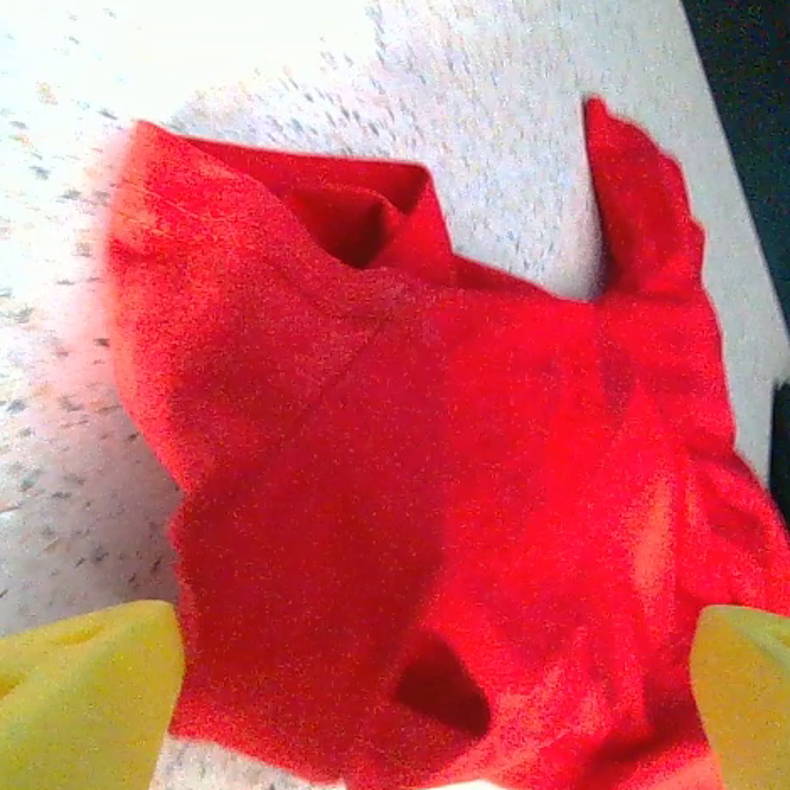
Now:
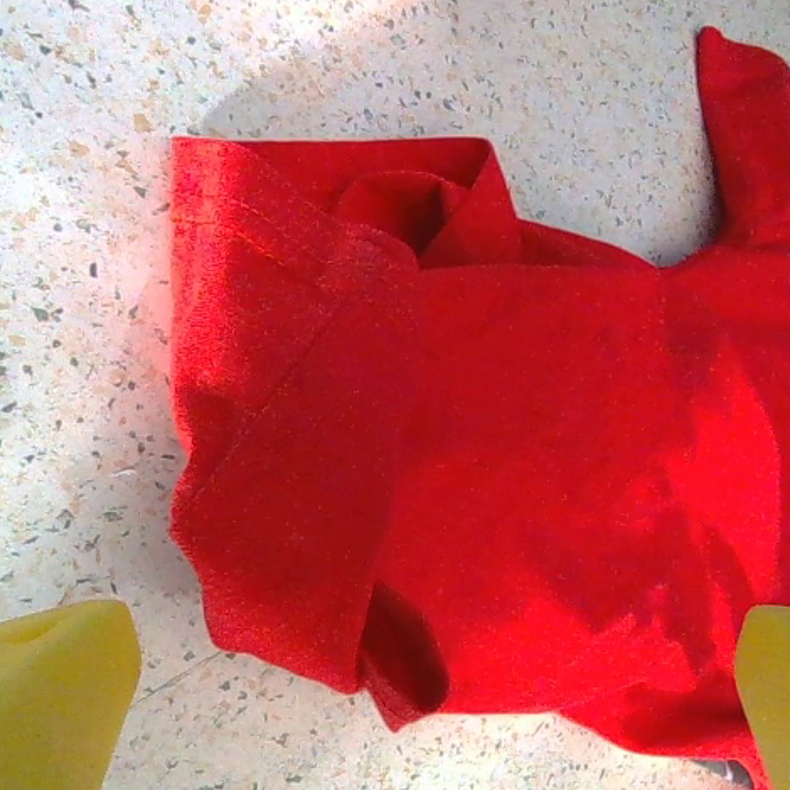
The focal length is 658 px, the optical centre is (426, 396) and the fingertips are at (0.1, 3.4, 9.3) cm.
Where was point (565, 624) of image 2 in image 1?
[511, 674]
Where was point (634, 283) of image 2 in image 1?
[574, 314]
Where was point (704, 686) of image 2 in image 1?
[614, 729]
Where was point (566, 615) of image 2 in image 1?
[511, 665]
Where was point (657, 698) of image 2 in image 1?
[579, 746]
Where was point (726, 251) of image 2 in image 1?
[621, 300]
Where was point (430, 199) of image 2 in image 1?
[369, 219]
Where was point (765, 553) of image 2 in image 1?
[661, 591]
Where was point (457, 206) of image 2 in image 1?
[396, 230]
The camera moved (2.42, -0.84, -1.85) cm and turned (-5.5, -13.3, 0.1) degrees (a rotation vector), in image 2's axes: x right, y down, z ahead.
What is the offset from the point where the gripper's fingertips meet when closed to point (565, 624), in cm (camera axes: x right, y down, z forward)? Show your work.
Same point in image 1: (511, 674)
Lens distortion: small
With the camera's turn undone = (511, 674) rotated by (5.5, 13.3, -0.1) degrees = (668, 616)
Disparity in x = 668 - 565 = 103 px
Pixels from centre = 668 - 426 = 242 px
Depth = (focal length * move right - pixels from centre * move ahead) / disparity = (658 * 2.42 - 242 * (-1.85)) / 103 = (1592.36 - (-447.7)) / 103 = 2040.06 / 103 = 19.8 cm
Right of the camera = (x - centre x) * depth / focal length = (565 - 426) * 19.8 / 658 = 4.2 cm
Down from the camera = (y - centre y) * depth / focal length = (624 - 396) * 19.8 / 658 = 6.9 cm
Offset = (right, down, depth) - fingertips = (4.2, 6.9, 19.8) - (0.1, 3.4, 9.3) = (4.1, 3.5, 10.5) cm
Between the fingers? no
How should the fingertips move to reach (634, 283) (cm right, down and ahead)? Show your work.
Same point in image 1: (574, 314)
Lens distortion: small
With the camera's turn undone = (574, 314) rotated by (5.5, 13.3, -0.1) degrees = (751, 238)
Disparity in x = 751 - 634 = 117 px
Pixels from centre = 751 - 426 = 325 px
Depth = (focal length * move right - pixels from centre * move ahead) / disparity = (658 * 2.42 - 325 * (-1.85)) / 117 = (1592.36 - (-601.25)) / 117 = 2193.61 / 117 = 18.7 cm
Right of the camera = (x - centre x) * depth / focal length = (634 - 426) * 18.7 / 658 = 5.9 cm
Down from the camera = (y - centre y) * depth / focal length = (283 - 396) * 18.7 / 658 = -3.2 cm
Offset = (right, down, depth) - fingertips = (5.9, -3.2, 18.7) - (0.1, 3.4, 9.3) = (5.8, -6.6, 9.4) cm
Between the fingers? no
